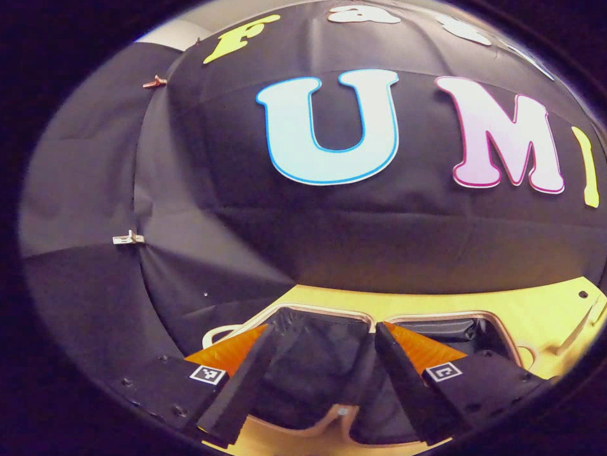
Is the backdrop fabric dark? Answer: Yes, it's black.
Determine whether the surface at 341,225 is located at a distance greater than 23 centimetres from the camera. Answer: Yep
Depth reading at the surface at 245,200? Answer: 51.2 centimetres
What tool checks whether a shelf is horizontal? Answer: A spirit level
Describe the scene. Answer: A fisheye view shows a black fabric backdrop decorated with large colourful cut-out letters, with small clips along its left side. Below it is a yellowish surface with a dark, light-rimmed object shaped like a pair of goggles or a two-part tray. Two dark gripper fingers with orange parts and square black-and-white markers reach in from the bottom.
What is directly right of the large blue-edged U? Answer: A pink letter M
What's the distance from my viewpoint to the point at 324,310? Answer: 37.2 centimetres
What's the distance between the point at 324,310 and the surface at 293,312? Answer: 6.4 centimetres
